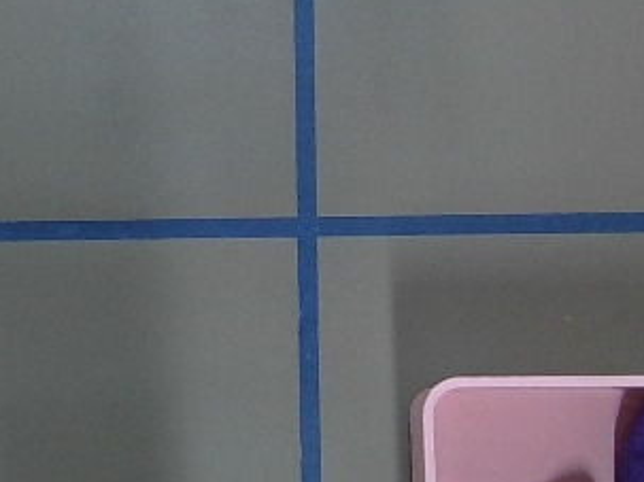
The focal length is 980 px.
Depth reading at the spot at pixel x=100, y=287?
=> 19.1 in
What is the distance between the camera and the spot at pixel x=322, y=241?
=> 19.4 in
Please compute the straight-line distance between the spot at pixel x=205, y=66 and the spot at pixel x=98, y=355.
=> 6.1 in
